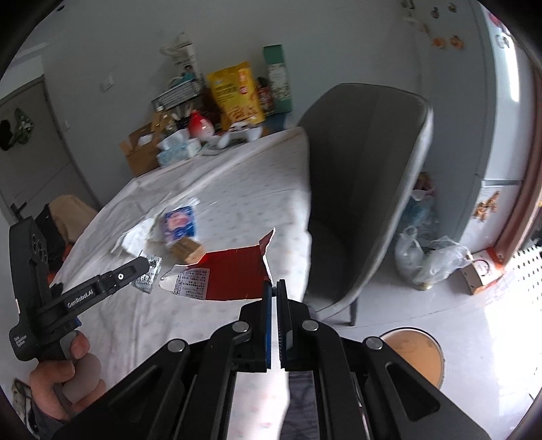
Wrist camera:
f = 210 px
### Could you estimate how far the surface at (251, 362) is from the camera? A rough figure will do.
About 0.07 m

### Please compare the surface at (239, 361) and the surface at (256, 80) and say which is nearer to the camera.
The surface at (239, 361)

### Is the surface at (383, 167) out past 0.7 m from the camera?
No

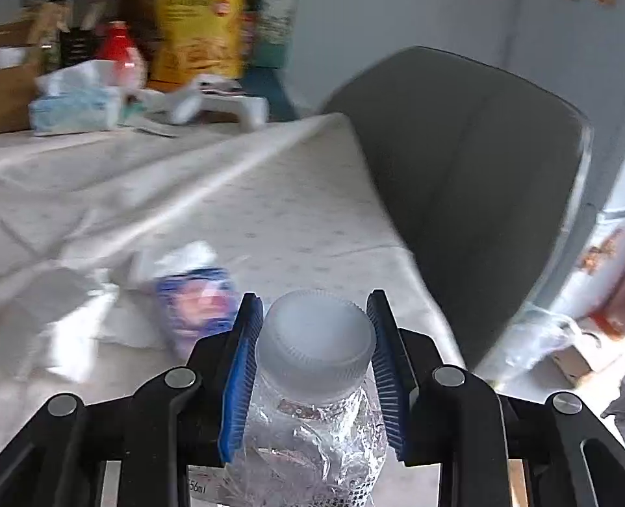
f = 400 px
### Could you estimate how far the surface at (256, 118) is from the camera? A rough figure will do.
About 0.56 m

### Please compare the surface at (280, 327) and the surface at (162, 33) and say which is nearer to the camera.
The surface at (280, 327)

### Is the surface at (376, 221) out past 1 m from the camera?
No

